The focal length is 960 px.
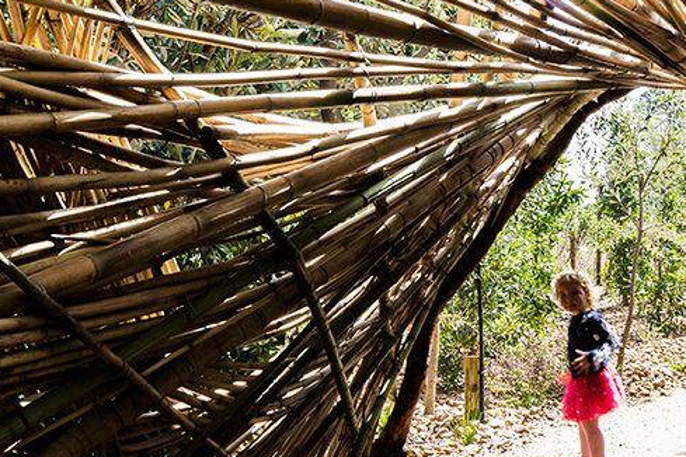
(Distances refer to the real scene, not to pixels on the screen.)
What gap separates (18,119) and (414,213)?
1.35 m

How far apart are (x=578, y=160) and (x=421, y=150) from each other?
847 centimetres

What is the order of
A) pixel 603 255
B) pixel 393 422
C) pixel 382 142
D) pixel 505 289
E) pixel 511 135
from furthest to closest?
pixel 603 255 → pixel 505 289 → pixel 393 422 → pixel 511 135 → pixel 382 142

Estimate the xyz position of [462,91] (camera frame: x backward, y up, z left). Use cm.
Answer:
(-235, 34, -30)

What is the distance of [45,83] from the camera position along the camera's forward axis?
1.76m

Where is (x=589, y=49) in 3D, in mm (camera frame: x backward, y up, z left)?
(-2439, 463, -641)

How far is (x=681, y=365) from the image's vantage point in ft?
23.6

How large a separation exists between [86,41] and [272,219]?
713mm

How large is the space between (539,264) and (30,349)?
666cm

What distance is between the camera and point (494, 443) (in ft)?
16.6

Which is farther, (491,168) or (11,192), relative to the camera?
(491,168)

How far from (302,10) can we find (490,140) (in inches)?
55.5

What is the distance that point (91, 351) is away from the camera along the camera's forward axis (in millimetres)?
1768

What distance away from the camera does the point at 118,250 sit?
5.79ft

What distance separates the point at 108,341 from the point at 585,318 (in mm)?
3066

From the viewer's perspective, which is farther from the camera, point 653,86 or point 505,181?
point 505,181

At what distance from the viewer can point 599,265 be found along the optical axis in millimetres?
10930

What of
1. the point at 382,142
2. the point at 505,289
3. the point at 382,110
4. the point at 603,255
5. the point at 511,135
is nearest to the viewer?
the point at 382,142

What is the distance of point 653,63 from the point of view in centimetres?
233

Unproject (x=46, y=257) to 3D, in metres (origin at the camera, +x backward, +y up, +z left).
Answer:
(-1.79, -0.05, 0.53)

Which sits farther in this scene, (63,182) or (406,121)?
(406,121)

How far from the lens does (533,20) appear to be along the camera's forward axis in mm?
2177

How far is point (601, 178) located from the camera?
33.0 ft
